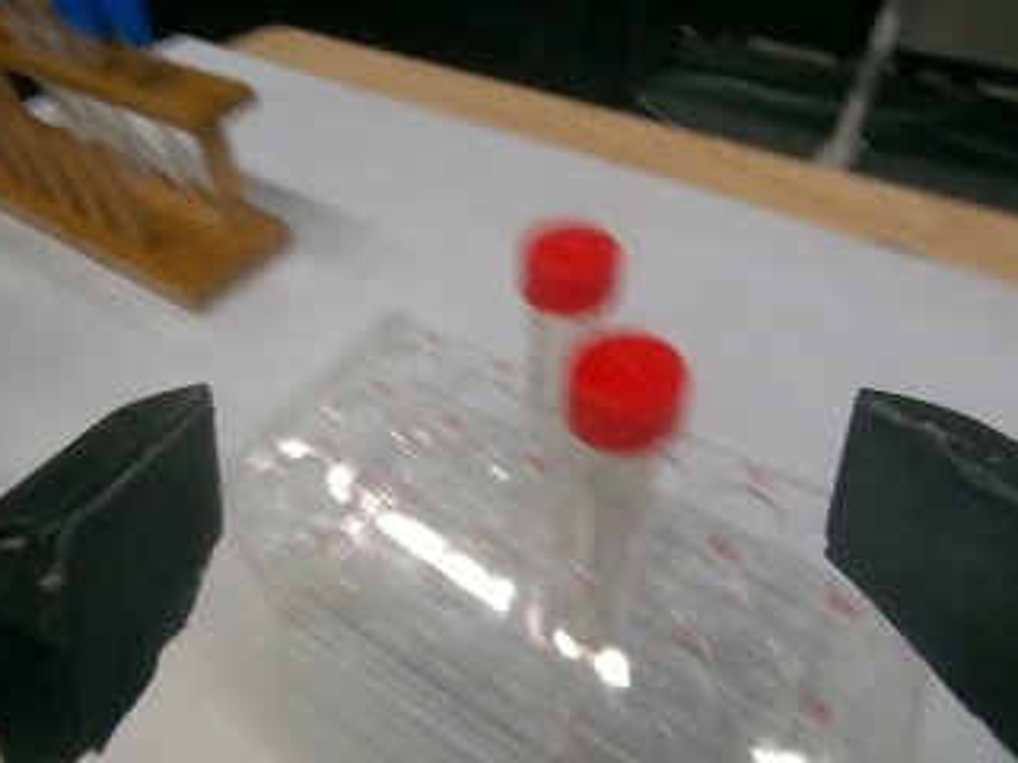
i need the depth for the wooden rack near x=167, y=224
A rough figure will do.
36cm

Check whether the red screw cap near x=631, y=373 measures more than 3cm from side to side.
no

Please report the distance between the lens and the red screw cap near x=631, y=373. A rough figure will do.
12cm

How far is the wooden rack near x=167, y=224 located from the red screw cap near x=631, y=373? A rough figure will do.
31cm

